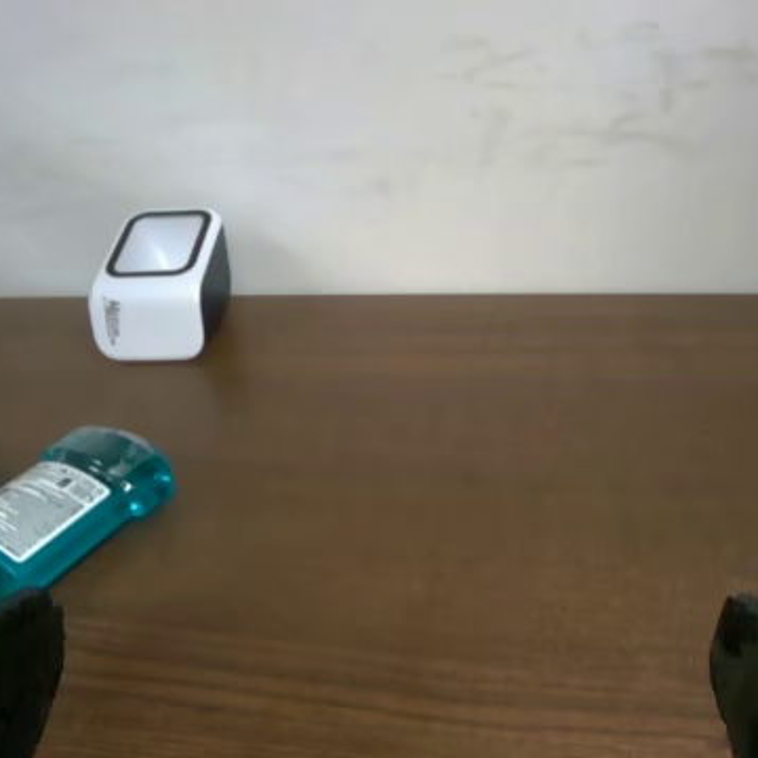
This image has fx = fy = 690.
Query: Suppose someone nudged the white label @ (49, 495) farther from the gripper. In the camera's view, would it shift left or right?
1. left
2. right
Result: 1. left
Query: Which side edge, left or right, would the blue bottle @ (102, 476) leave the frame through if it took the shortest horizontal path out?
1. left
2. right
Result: 1. left
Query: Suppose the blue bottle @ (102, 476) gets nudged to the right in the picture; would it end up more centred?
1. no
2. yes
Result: 2. yes
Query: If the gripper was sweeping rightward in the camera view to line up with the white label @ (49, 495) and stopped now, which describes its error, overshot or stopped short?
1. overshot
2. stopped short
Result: 1. overshot
